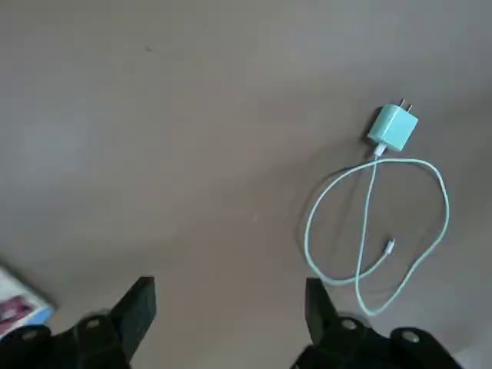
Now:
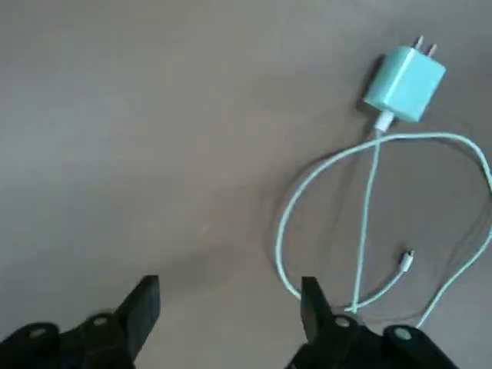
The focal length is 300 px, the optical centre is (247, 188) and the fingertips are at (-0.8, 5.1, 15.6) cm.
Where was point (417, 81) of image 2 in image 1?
[401, 126]
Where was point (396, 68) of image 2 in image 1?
[388, 117]
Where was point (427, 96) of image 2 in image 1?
[407, 135]
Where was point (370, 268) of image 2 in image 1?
[366, 251]
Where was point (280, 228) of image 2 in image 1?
[308, 221]
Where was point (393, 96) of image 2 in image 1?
[386, 134]
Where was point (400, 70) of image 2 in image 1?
[391, 118]
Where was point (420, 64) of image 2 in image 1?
[402, 116]
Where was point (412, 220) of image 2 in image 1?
[394, 217]
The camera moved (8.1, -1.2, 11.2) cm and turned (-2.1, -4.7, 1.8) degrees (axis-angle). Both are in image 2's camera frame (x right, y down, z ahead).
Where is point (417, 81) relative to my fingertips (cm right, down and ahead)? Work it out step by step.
In image 1: (401, 126)
Lens distortion: small
Corrected for the turn = (401, 126) rotated by (2.1, 4.7, -1.8) degrees = (433, 106)
Parallax in y = 106 - 81 = 25 px
Pixels from centre = 106 - 188 = -82 px
Depth = (focal length * move down - pixels from centre * move ahead) / parallax = (300 * (-1.2) - (-82) * 11.2) / 25 = (-360 - (-918.4)) / 25 = 558.4 / 25 = 22.3 cm
Right of the camera ~ 12.9 cm
Down from the camera ~ -8.1 cm
Offset = (right, down, depth) - fingertips = (12.9, -8.1, 22.3) - (-0.8, 5.1, 15.6) = (13.7, -13.2, 6.7) cm
If I closed now, would that point be between the fingertips? no
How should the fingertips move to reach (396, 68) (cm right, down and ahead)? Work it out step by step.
In image 1: (388, 117)
Lens distortion: small
Corrected for the turn = (388, 117) rotated by (2.1, 4.7, -1.8) degrees = (418, 97)
Parallax in y = 97 - 68 = 29 px
Pixels from centre = 97 - 188 = -91 px
Depth = (focal length * move down - pixels from centre * move ahead) / parallax = (300 * (-1.2) - (-91) * 11.2) / 29 = (-360 - (-1019.2)) / 29 = 659.2 / 29 = 22.7 cm
Right of the camera ~ 11.4 cm
Down from the camera ~ -9.3 cm
Offset = (right, down, depth) - fingertips = (11.4, -9.3, 22.7) - (-0.8, 5.1, 15.6) = (12.2, -14.4, 7.1) cm
If I closed now, would that point be between the fingertips? no
